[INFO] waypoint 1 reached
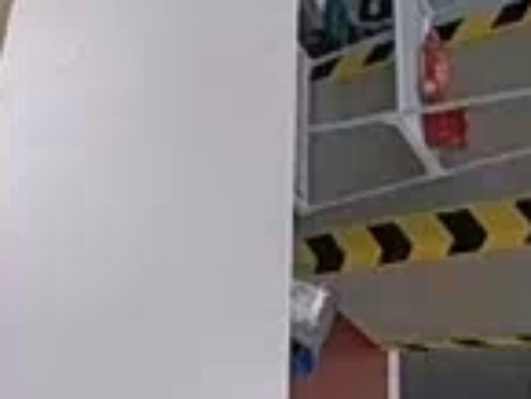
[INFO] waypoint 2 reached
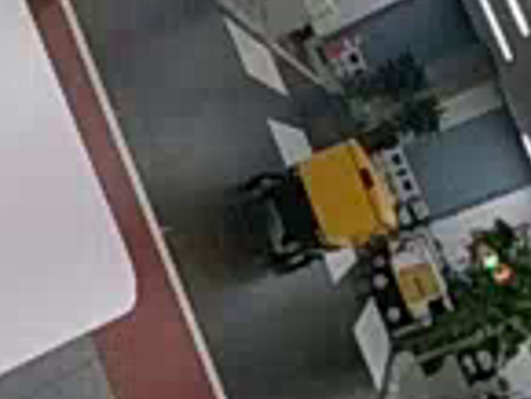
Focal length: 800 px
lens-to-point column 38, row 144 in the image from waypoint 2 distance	52.0 cm
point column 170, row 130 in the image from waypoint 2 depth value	397.1 cm
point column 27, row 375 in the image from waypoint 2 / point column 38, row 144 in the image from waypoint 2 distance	151.1 cm
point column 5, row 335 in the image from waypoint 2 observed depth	39.0 cm
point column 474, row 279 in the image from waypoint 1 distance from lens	240.0 cm
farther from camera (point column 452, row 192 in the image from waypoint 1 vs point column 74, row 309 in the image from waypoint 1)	Point column 452, row 192 in the image from waypoint 1
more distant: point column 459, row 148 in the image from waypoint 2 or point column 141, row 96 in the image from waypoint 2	Point column 459, row 148 in the image from waypoint 2
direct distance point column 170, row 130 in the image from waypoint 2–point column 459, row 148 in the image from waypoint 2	842.1 cm
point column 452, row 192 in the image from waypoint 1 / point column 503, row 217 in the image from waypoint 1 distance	14.9 cm
